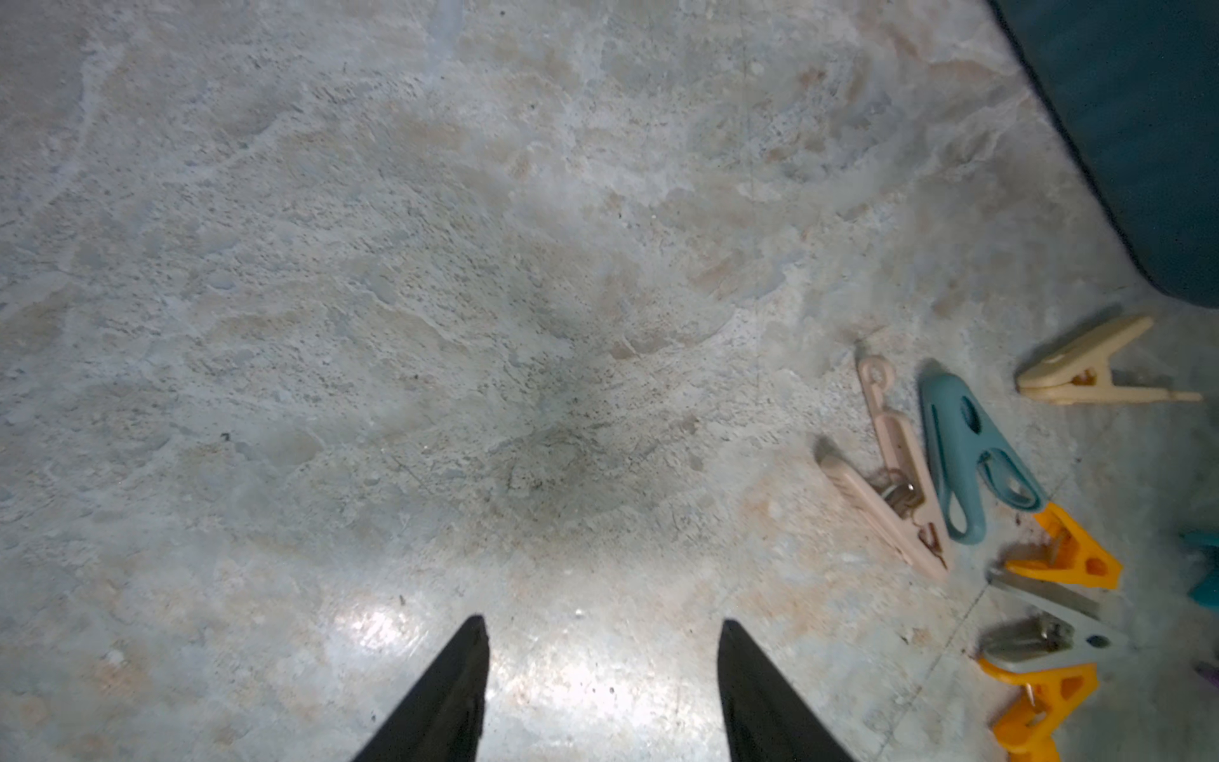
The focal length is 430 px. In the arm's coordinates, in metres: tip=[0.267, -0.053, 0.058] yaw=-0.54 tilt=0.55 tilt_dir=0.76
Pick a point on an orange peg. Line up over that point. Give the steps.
Orange peg: pixel (1077, 562)
Where the gripper would land: (579, 556)
Gap right in the picture ≈ 0.193 m
Gap up in the picture ≈ -0.010 m
Picture right, in the arm's axes = (cos(yaw), sin(yaw)) = (cos(-0.54), sin(-0.54)) = (0.858, -0.514)
Picture up, in the arm's axes = (-sin(yaw), cos(yaw)) = (0.514, 0.858)
Move = gap right × picture right + gap up × picture up = 0.193 × (0.858, -0.514) + (-0.010) × (0.514, 0.858) = (0.160, -0.108) m
Target = tip + move = (0.267, -0.053) + (0.160, -0.108) = (0.427, -0.161) m
Length of the move = √(0.160² + (-0.108)²) = 0.193 m
Lined up to begin with (within 0.02 m)? 0.193 ≥ 0.02, so no
